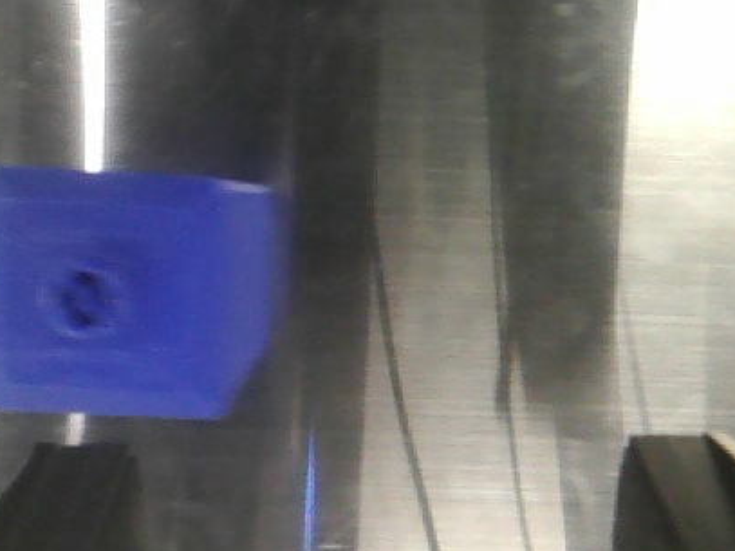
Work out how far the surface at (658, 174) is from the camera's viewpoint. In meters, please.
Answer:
Its depth is about 0.216 meters.
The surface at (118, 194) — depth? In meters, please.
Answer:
That's 0.162 meters.
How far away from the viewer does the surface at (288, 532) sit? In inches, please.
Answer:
Maybe 8.8 inches.
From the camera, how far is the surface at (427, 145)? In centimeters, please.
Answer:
22.0 centimeters.
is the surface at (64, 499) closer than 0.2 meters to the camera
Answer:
yes
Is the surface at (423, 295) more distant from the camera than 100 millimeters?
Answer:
yes
